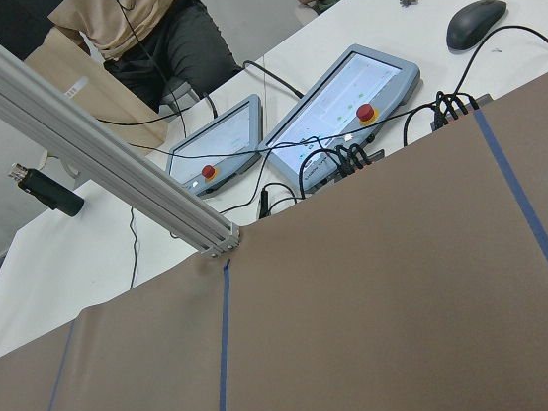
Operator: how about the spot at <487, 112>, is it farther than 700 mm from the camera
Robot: no
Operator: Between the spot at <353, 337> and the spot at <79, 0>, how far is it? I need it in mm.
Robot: approx. 1475 mm
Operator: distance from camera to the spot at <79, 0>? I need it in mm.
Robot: approx. 1497 mm
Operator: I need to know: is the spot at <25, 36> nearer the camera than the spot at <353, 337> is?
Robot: no
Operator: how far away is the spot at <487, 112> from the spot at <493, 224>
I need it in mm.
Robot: approx. 157 mm
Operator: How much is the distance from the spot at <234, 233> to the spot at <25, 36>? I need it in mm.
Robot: approx. 812 mm
